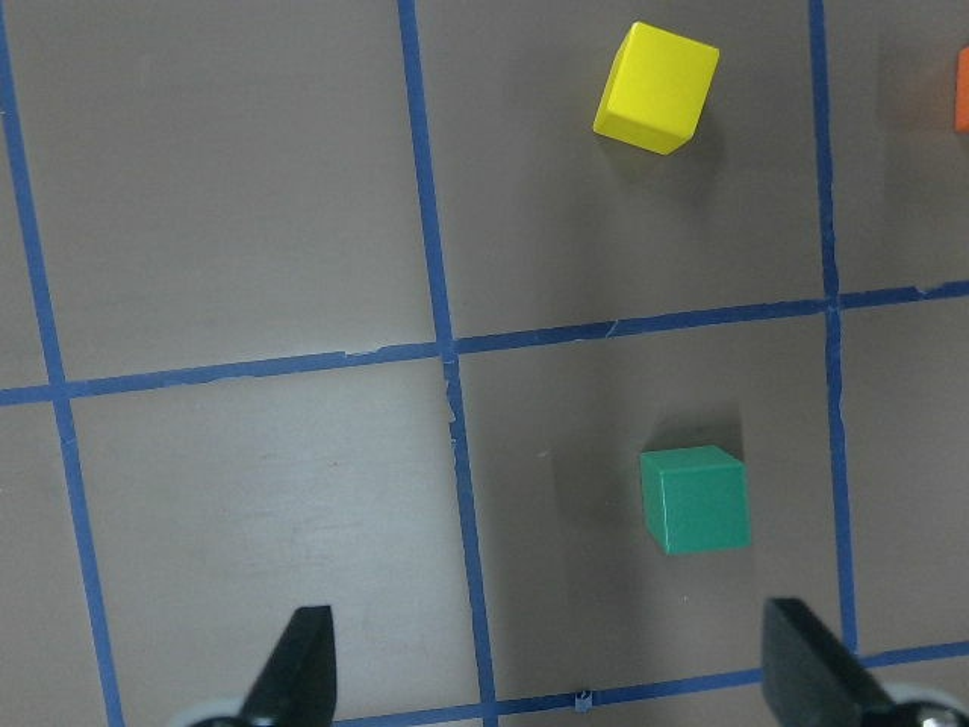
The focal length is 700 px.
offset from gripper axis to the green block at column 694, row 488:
Right 10.1 centimetres; down 3.8 centimetres
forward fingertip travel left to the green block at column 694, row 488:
23.3 centimetres
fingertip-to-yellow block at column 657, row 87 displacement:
Right 7.6 centimetres; up 18.1 centimetres; forward 23.6 centimetres
